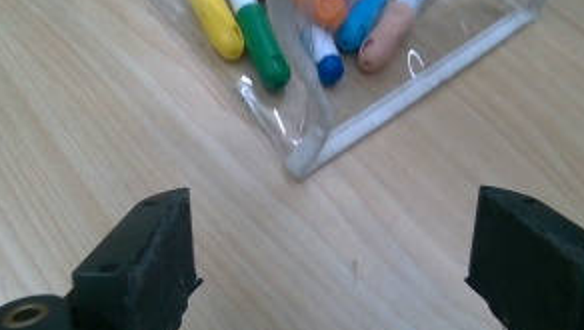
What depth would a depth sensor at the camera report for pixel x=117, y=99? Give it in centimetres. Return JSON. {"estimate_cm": 20.0}
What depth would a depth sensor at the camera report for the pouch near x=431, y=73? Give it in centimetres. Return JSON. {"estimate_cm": 23.5}
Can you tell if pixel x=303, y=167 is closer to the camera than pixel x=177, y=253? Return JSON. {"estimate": false}
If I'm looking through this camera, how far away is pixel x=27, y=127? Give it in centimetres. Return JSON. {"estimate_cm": 18.5}
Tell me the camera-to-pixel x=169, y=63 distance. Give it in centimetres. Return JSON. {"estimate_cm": 21.4}
